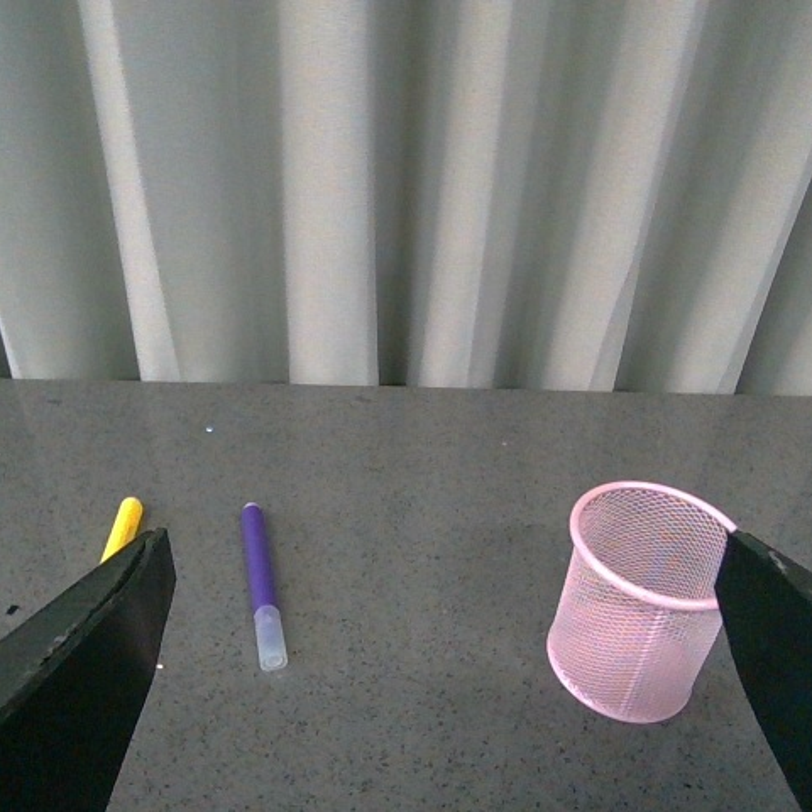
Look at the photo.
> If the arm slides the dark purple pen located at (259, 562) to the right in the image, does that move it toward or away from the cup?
Toward.
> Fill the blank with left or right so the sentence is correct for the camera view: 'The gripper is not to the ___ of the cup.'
Right.
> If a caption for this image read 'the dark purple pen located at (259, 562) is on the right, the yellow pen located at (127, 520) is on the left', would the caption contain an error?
No.
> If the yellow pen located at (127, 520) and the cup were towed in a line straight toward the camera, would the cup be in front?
Yes.
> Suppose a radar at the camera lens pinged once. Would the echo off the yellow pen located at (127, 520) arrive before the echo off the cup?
No.
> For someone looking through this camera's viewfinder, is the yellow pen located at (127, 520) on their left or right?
Left.
